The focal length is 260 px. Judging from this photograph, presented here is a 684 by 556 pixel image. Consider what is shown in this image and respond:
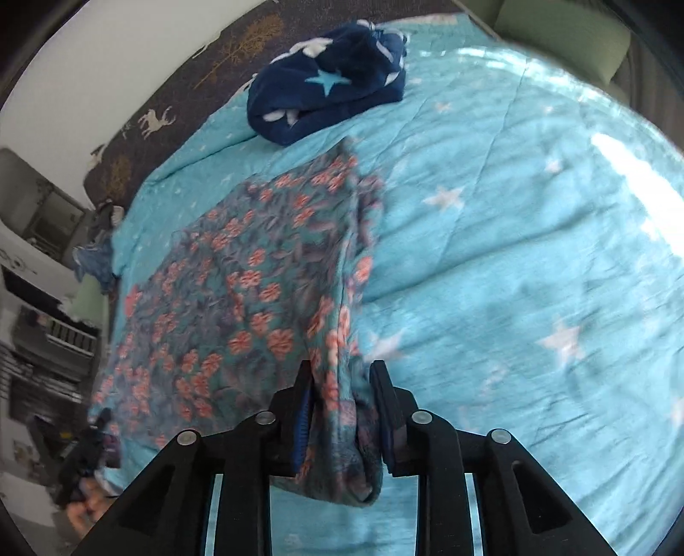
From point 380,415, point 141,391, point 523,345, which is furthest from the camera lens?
point 141,391

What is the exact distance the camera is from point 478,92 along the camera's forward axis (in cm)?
21.8

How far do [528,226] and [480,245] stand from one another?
37 millimetres

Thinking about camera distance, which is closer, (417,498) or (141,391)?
(417,498)

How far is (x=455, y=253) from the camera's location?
0.466ft

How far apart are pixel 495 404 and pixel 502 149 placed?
0.190 meters

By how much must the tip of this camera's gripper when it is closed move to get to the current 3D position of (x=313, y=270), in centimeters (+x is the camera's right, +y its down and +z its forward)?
(-2.0, -5.5, 2.7)

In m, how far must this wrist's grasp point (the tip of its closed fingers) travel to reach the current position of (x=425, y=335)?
0.044

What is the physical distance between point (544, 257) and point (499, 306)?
43mm

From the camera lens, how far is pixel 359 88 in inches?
8.90

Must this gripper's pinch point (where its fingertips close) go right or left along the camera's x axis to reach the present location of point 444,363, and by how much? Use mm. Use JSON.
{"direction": "right", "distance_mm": 48}

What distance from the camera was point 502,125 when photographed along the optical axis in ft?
0.572

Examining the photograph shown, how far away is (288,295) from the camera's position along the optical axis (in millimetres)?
159

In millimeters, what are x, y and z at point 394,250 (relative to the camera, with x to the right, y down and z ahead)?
(31, -31, 160)

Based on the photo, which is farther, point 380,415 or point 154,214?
point 154,214

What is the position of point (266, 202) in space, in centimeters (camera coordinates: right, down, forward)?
(-7.6, -9.4, 23.5)

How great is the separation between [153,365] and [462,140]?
360 millimetres

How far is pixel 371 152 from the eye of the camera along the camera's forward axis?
21.6 centimetres

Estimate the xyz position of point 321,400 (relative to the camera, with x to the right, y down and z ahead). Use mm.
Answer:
(-9, 40, 100)

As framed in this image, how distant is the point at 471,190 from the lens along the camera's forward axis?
155 millimetres

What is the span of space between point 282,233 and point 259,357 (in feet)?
0.319

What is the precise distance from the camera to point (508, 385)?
0.341 ft

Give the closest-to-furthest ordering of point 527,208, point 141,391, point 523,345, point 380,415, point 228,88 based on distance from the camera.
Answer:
point 380,415
point 523,345
point 527,208
point 141,391
point 228,88

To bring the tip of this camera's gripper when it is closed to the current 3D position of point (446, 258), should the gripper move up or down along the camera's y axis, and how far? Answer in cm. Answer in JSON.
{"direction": "up", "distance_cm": 6.1}

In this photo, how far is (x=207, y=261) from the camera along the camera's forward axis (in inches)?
9.42

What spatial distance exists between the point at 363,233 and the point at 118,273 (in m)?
1.206

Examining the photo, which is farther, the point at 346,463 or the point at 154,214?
the point at 154,214
